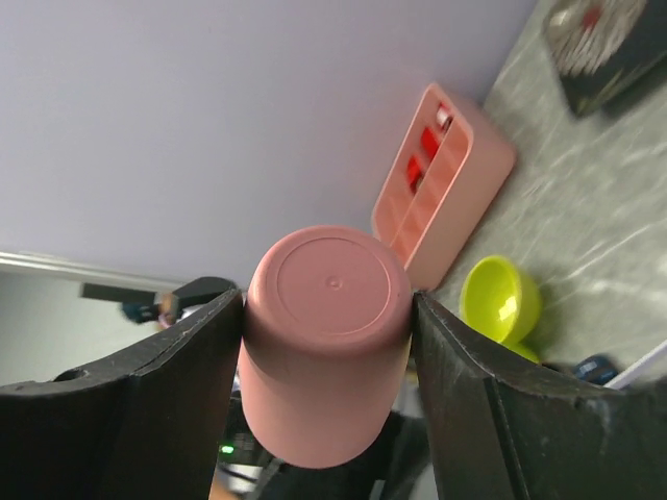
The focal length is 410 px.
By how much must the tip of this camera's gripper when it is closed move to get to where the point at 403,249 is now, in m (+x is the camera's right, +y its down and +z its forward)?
(0.125, -0.015, 0.634)

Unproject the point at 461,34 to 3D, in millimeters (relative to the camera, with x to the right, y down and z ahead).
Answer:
(198, -351, 670)

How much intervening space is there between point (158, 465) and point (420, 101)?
750 mm

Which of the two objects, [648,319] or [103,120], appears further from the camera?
[103,120]

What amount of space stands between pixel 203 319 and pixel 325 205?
785 mm

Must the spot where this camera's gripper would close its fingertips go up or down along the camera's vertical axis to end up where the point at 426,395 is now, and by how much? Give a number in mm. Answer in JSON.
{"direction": "down", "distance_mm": 26}

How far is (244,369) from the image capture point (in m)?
0.15

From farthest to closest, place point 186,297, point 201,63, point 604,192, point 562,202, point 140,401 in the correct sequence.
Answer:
point 201,63, point 186,297, point 562,202, point 604,192, point 140,401

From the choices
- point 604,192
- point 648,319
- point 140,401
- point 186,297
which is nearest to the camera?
point 140,401

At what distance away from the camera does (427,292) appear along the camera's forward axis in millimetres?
746

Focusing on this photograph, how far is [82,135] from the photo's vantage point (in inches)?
28.84

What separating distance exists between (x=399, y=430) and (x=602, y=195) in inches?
12.90

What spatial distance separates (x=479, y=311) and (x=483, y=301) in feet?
0.05

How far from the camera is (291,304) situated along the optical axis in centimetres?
13.1

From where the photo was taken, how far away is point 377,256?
0.14 meters

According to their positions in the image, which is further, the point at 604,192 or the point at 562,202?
the point at 562,202

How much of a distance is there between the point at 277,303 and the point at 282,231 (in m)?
0.80

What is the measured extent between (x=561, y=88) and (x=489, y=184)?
155mm

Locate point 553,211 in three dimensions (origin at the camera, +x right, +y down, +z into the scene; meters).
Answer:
(0.260, -0.043, 0.498)

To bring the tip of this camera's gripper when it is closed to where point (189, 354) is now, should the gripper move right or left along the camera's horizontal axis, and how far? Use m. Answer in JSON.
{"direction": "left", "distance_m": 0.030}

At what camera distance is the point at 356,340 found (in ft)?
0.41

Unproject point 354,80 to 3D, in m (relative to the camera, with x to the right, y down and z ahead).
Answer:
(0.024, -0.289, 0.709)

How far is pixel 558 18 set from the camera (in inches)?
20.30

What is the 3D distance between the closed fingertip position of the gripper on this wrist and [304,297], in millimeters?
17

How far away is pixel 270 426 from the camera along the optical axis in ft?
0.52

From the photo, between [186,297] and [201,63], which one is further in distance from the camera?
[201,63]

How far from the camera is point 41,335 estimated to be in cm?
278.8
